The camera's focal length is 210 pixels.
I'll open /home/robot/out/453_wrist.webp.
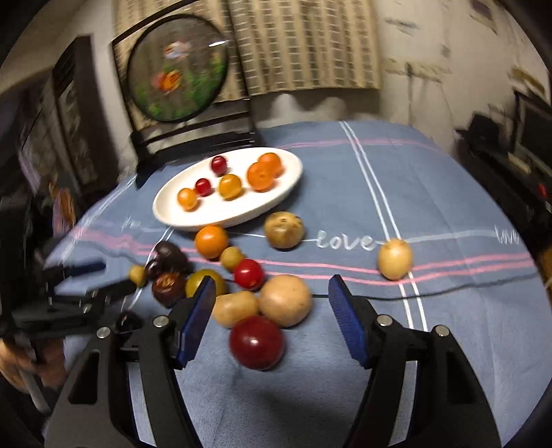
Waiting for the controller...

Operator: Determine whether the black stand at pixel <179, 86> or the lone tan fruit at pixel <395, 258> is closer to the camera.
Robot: the lone tan fruit
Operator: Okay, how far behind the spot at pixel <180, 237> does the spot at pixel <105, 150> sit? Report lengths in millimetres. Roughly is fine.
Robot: 839 millimeters
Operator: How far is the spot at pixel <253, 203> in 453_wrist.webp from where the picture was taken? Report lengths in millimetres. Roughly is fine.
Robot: 308 millimeters
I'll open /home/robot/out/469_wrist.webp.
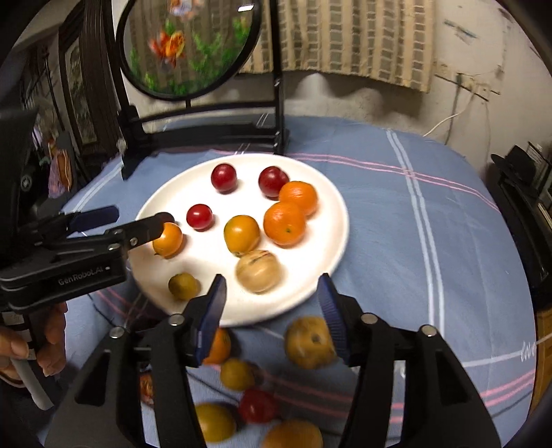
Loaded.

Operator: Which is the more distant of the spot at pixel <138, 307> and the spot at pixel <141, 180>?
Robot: the spot at pixel <141, 180>
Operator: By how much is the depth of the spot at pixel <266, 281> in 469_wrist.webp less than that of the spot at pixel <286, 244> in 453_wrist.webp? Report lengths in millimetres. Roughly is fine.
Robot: 55 millimeters
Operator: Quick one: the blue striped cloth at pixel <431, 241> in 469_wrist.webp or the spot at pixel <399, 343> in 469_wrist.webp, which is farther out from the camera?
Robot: the blue striped cloth at pixel <431, 241> in 469_wrist.webp
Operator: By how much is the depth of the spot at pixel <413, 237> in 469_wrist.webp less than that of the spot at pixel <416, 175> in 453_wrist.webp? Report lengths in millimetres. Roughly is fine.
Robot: 71 millimeters
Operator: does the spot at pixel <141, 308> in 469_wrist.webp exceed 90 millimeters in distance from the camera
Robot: yes
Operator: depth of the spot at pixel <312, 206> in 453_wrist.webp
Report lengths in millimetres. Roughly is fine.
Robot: 282 millimeters
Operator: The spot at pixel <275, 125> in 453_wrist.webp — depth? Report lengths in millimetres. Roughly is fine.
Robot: 1060 millimeters
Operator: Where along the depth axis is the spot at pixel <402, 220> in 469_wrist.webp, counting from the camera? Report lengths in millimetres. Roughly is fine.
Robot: 232 millimeters
